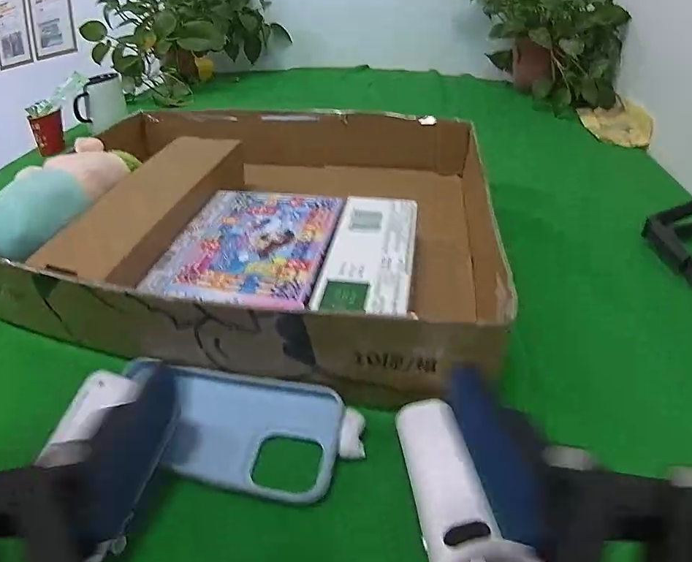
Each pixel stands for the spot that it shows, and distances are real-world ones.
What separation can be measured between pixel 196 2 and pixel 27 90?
95.9 centimetres

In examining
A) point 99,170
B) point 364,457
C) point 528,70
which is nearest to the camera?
point 364,457

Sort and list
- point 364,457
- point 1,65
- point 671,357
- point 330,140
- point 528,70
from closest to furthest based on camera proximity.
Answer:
point 364,457, point 671,357, point 330,140, point 528,70, point 1,65

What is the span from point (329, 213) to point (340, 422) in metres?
0.189

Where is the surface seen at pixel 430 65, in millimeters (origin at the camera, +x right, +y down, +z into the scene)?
(232, -567, 1088)

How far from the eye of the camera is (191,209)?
0.366 metres

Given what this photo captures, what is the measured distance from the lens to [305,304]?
0.285 meters

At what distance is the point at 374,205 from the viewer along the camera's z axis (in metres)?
0.374

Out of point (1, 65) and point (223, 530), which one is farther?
point (1, 65)

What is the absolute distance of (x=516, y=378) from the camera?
0.281 m

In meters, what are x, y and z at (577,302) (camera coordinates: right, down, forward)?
(0.194, 0.021, 0.343)

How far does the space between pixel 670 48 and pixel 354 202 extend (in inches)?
25.90

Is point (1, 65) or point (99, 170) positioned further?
point (1, 65)

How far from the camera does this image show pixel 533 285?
362 millimetres

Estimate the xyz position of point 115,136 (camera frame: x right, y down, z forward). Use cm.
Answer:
(-29.2, -18.1, 49.9)

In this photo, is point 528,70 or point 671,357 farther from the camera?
point 528,70

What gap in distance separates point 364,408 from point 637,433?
181 millimetres

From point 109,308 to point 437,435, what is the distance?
20.5 centimetres

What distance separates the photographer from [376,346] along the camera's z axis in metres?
0.233

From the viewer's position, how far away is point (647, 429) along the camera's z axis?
0.236 m

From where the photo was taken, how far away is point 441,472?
199mm

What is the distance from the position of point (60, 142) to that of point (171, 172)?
48.5 centimetres

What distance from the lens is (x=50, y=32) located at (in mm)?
1153
